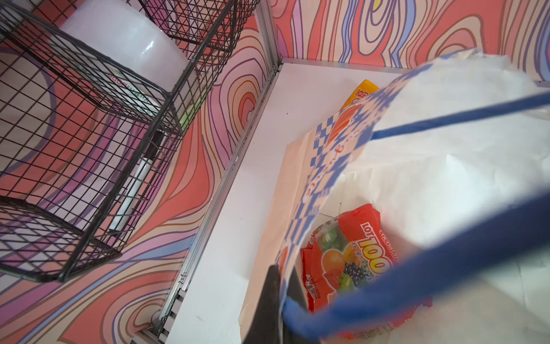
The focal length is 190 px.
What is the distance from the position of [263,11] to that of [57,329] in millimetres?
682

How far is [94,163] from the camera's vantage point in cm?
24.4

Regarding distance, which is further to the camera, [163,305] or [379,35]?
[379,35]

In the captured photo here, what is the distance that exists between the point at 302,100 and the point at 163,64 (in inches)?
16.21

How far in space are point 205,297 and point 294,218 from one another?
0.381m

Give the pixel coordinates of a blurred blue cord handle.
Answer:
[417,272]

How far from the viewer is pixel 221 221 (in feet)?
1.411

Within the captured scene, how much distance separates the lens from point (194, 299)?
378 mm

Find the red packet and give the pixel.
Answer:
[342, 247]

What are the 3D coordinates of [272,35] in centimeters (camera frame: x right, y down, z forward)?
(-1.1, -35.8, 55.1)

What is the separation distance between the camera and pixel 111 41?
0.449ft

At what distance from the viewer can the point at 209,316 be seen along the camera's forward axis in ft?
1.187

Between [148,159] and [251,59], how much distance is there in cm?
43.5

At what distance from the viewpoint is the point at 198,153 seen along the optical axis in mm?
433

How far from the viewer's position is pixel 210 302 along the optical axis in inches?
14.59

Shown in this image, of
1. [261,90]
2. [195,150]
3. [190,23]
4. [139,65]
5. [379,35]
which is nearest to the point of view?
[139,65]

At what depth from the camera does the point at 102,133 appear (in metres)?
0.245

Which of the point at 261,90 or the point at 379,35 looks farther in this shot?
the point at 261,90

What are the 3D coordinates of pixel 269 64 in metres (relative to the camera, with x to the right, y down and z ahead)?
(-0.020, -0.312, 0.616)
